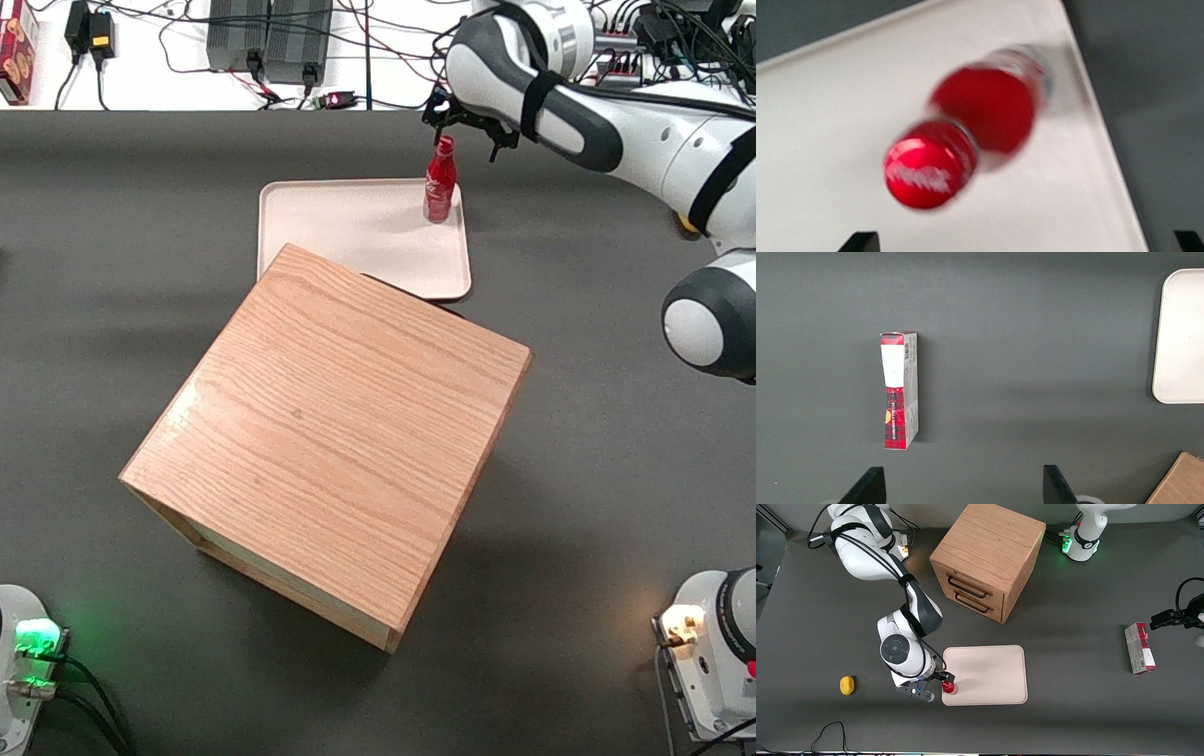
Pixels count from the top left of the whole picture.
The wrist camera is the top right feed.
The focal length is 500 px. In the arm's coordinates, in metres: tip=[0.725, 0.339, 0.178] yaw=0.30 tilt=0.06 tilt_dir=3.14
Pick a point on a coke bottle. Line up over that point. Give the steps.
Coke bottle: at (962, 129)
Going straight down, the gripper lands at: (1055, 121)
Offset right in the picture ≈ -0.027 m
Offset up in the picture ≈ 0.027 m
Picture right, in the arm's axes = (cos(yaw), sin(yaw)) = (cos(0.30), sin(0.30)) = (0.955, 0.296)
Picture up, in the arm's axes = (-sin(yaw), cos(yaw)) = (-0.296, 0.955)
Move = offset right * picture right + offset up * picture up = -0.027 * (0.955, 0.296) + 0.027 * (-0.296, 0.955) = (-0.034, 0.018) m
Target = tip + move = (0.725, 0.339) + (-0.034, 0.018) = (0.691, 0.357) m
Length of the move = sqrt((-0.034)^2 + 0.018^2) = 0.038 m
Lined up before the move (within 0.02 m)? 0.038 >= 0.02, so no
